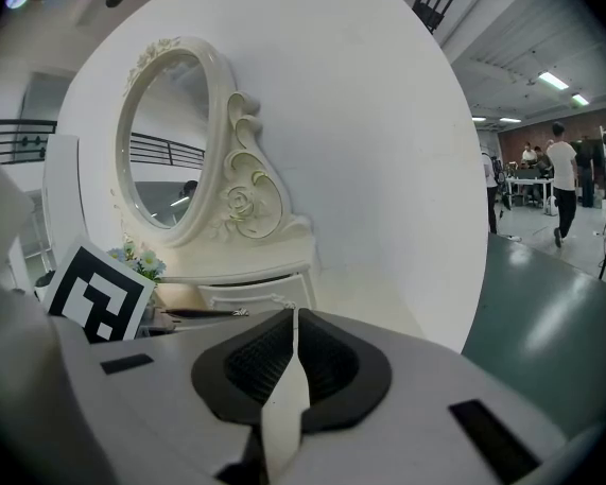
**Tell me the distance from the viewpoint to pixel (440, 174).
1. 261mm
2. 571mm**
1

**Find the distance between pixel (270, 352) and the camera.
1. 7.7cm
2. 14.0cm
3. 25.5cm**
1

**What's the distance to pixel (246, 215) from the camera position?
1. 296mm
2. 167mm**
1

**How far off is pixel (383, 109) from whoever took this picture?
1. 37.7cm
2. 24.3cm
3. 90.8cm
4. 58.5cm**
2

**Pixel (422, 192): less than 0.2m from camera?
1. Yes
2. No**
2

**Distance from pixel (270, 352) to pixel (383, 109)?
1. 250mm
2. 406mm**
2

